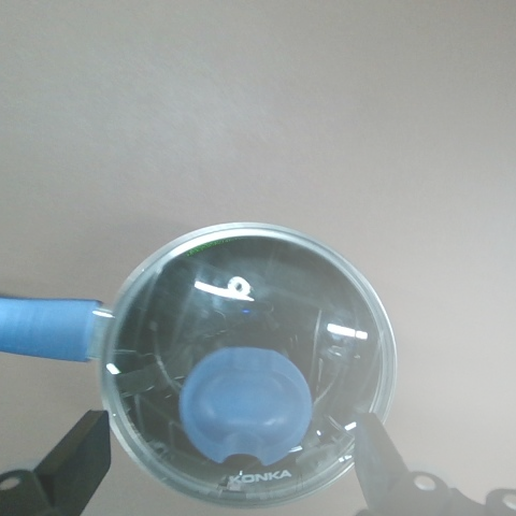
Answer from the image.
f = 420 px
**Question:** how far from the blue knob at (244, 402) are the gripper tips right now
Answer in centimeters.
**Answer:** 2.1

